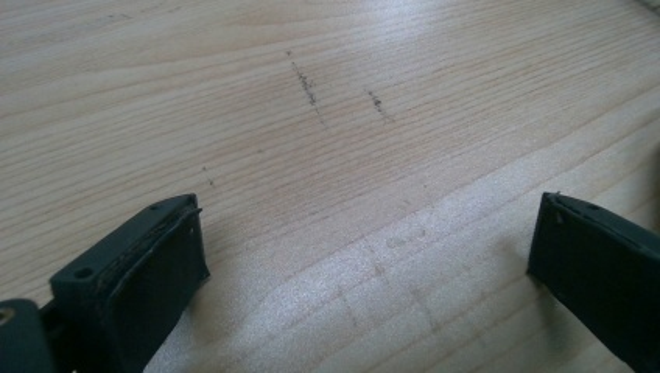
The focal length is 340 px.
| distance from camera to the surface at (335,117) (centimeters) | 12.1 |
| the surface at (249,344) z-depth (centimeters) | 8.8 |
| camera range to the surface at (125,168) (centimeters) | 11.3 |
